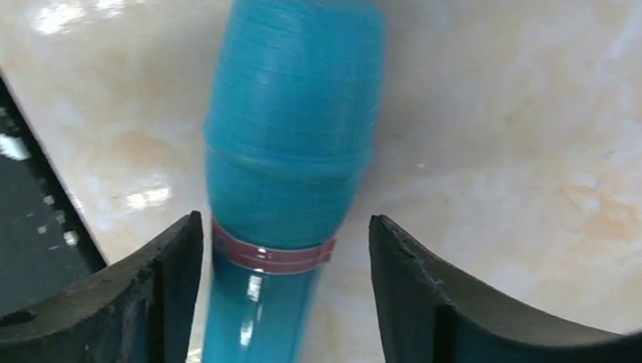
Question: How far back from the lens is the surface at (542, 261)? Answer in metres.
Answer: 0.187 m

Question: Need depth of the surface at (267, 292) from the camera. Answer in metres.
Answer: 0.128 m

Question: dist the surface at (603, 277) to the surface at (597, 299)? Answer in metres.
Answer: 0.011 m

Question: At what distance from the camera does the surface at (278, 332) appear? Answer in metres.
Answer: 0.135 m

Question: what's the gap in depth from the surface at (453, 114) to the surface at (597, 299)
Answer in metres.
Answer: 0.042 m

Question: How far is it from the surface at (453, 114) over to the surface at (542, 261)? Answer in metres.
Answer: 0.072 m

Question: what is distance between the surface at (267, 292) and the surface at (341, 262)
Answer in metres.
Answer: 0.054 m

